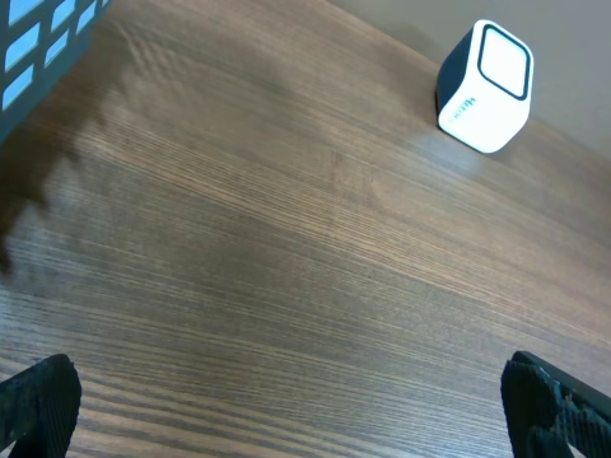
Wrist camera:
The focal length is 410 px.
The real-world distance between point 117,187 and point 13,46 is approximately 9.5 centimetres.
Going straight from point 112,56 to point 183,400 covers 24.6 centimetres.
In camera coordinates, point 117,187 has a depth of 23.9 centimetres.
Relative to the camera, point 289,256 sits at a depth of 27.2 centimetres.
